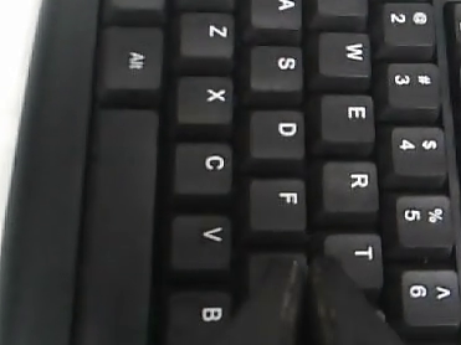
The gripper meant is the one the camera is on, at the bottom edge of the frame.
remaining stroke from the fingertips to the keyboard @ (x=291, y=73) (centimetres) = 6
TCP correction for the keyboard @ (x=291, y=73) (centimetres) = left: 0, up: 4
